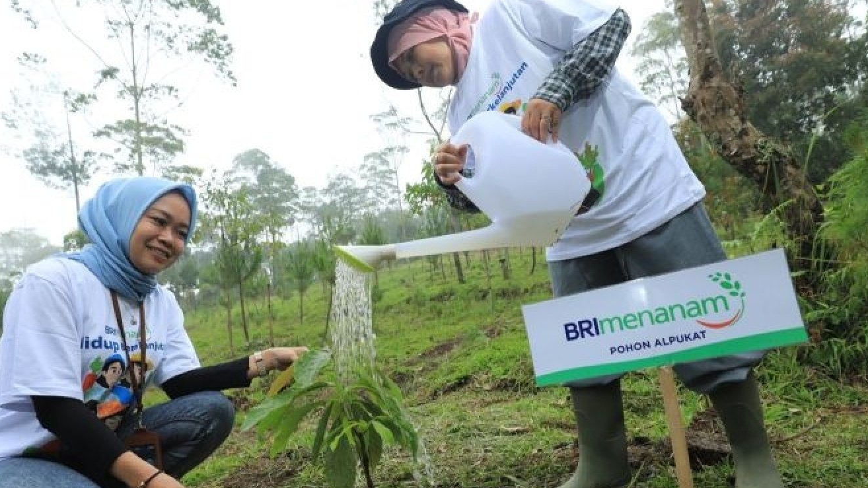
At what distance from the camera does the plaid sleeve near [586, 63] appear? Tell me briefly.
Somewhere near 1.50m.
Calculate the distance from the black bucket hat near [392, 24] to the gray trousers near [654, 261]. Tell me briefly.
About 0.84m, straight-line.
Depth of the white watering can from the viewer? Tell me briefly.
Looks like 1.44m.
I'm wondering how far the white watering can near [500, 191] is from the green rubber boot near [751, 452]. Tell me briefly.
Straight line: 0.82m.
